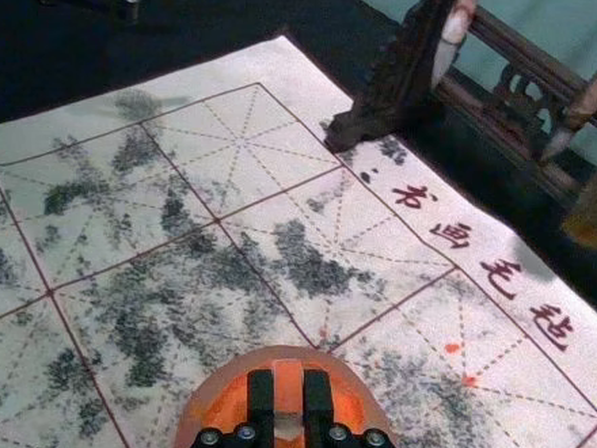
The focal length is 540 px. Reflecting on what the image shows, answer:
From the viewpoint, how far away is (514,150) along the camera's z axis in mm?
296

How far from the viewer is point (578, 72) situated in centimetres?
38.0

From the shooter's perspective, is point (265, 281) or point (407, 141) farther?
point (407, 141)

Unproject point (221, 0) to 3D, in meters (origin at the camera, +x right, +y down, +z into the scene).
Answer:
(-0.067, -0.196, 0.460)

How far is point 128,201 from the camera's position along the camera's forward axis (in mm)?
305

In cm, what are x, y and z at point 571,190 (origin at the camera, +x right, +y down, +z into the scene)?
(13.7, -1.7, 27.7)

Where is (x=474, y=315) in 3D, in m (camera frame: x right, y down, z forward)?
(0.092, 0.048, 0.289)

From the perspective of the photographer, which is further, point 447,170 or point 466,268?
point 447,170

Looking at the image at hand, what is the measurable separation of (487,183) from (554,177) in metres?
0.073

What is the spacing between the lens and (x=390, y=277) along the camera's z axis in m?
0.299

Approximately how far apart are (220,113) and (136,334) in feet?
0.569

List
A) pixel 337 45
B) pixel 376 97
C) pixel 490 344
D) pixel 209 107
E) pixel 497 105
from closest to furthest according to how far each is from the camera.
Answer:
pixel 490 344, pixel 497 105, pixel 376 97, pixel 209 107, pixel 337 45

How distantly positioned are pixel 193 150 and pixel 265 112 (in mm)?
64

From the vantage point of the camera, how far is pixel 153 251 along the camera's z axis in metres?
0.286

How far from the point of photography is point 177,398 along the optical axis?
0.239 m

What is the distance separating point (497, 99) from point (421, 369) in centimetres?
15.4

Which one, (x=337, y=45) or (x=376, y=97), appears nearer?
(x=376, y=97)

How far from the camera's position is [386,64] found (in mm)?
326

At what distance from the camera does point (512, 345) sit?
0.281 meters

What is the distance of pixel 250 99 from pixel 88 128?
0.114 metres

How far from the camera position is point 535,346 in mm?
283

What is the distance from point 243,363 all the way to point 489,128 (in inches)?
7.47

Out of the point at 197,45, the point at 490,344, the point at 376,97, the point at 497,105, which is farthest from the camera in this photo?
the point at 197,45
